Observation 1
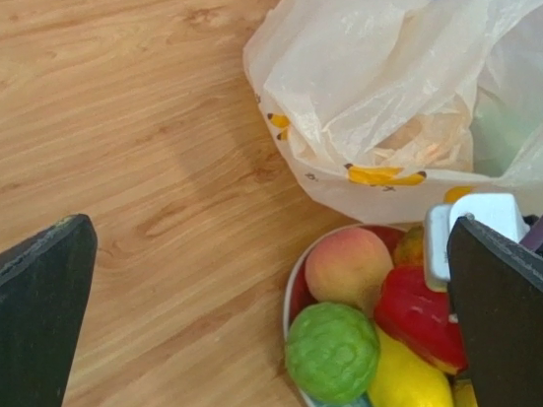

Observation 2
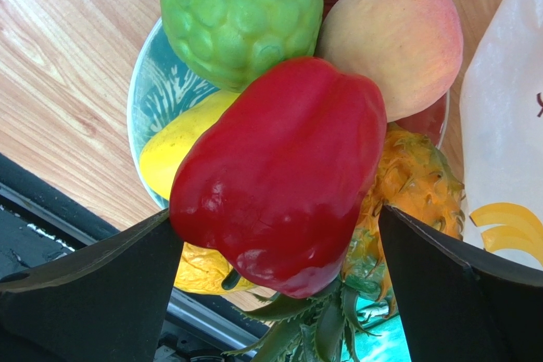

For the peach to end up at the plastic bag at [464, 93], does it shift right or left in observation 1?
Right.
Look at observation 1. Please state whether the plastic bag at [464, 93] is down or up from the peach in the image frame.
Up.
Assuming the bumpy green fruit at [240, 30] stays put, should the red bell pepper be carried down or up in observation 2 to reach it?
Up.
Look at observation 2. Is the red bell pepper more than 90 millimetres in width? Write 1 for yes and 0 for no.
0
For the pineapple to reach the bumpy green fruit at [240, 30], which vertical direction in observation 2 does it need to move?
Up.
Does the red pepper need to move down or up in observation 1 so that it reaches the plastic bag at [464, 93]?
Up.
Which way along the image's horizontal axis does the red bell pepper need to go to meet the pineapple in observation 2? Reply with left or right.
Right.
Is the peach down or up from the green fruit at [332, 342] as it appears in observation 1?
Up.
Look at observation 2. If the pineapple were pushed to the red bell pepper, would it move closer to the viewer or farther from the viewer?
Closer.
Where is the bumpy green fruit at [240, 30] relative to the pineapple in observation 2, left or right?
Left.
